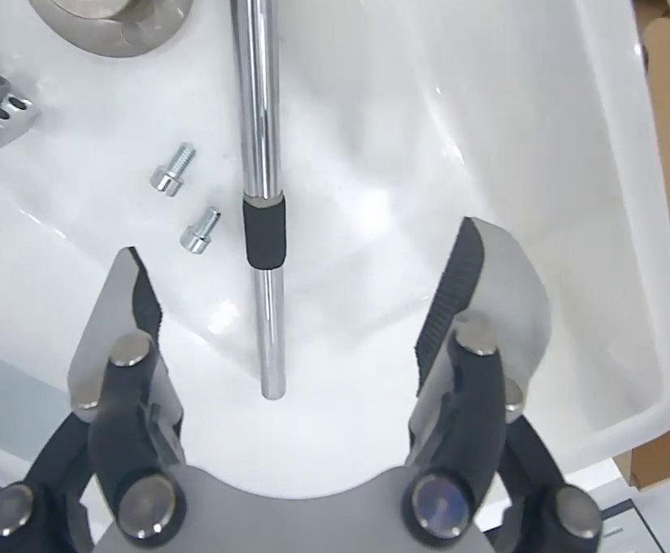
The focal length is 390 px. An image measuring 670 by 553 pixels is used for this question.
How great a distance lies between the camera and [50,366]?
0.763 ft

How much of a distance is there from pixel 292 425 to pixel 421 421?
0.240 meters

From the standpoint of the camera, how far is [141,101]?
139 millimetres

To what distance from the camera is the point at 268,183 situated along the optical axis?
164 mm

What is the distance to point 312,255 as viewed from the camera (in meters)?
0.204

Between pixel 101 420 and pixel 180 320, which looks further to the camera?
pixel 180 320

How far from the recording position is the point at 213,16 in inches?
4.87

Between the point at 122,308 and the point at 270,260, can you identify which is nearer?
the point at 122,308

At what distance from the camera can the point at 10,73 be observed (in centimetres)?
12.4

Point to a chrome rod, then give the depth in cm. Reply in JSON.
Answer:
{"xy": [257, 118], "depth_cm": 14.5}

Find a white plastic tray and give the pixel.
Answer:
(618, 118)

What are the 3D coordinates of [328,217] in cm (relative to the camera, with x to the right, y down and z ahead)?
(-0.4, -2.7, 19.0)

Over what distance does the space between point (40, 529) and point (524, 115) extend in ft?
0.670

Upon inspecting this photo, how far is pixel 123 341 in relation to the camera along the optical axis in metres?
0.087

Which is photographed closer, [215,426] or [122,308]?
[122,308]

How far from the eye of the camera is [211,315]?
0.222 metres

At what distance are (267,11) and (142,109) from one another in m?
0.062

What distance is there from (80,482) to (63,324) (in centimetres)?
16.6

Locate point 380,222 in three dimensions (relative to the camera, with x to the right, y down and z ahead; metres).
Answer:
(0.021, -0.026, 0.196)
